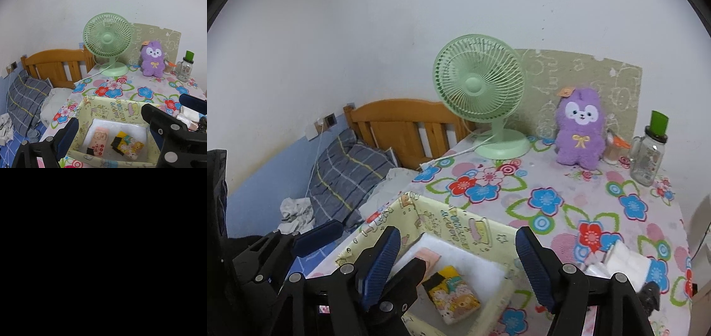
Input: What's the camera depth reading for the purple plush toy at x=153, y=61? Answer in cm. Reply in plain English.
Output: Around 47.8 cm.
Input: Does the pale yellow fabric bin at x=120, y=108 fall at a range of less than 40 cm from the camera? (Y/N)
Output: Y
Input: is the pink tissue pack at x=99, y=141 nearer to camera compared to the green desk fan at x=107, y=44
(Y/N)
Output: Y
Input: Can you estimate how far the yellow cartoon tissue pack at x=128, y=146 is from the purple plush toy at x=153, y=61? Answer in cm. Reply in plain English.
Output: About 44.4 cm apart.
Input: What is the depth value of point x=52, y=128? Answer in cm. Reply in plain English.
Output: Close to 28.2 cm.
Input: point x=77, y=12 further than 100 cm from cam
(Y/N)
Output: N
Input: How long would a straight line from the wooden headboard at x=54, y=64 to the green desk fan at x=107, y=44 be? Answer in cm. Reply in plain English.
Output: 60.3 cm
